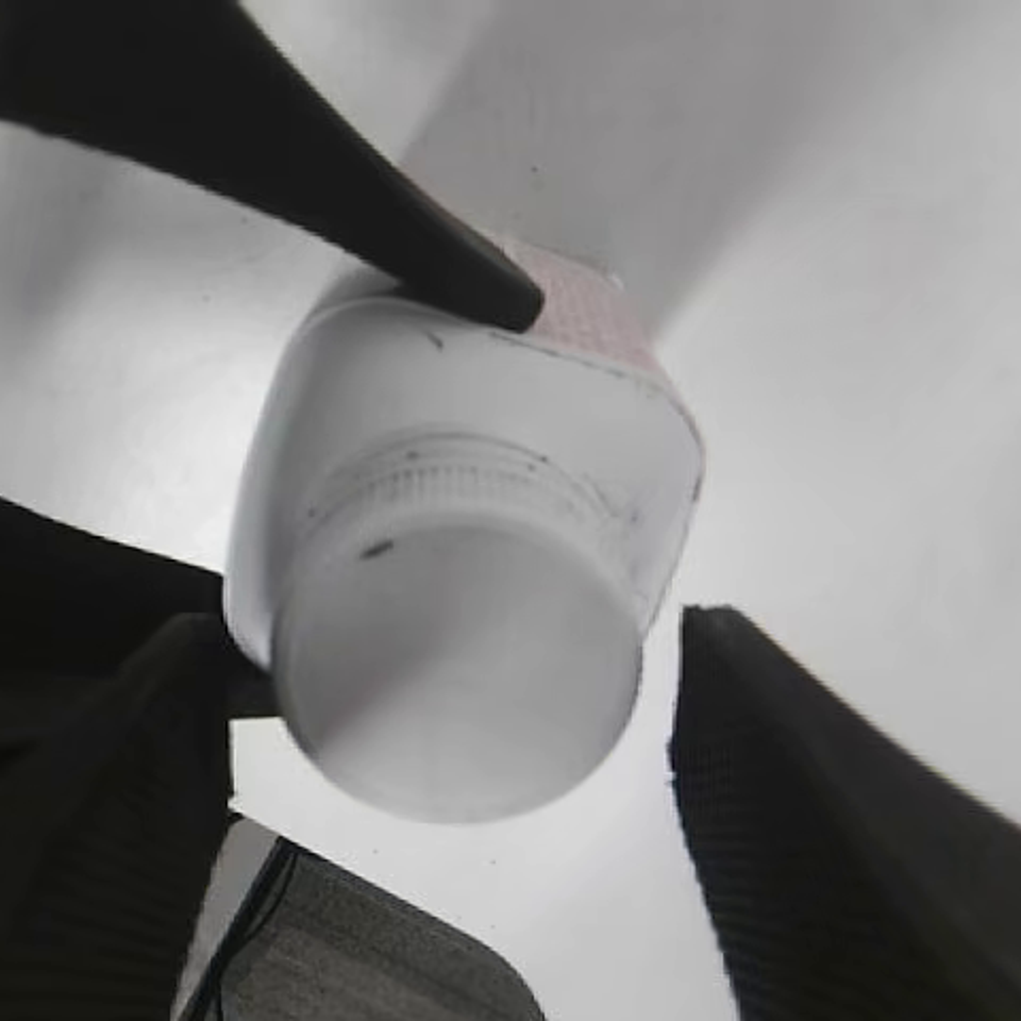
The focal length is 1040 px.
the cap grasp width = 1.4 inches
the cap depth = 4.1 inches
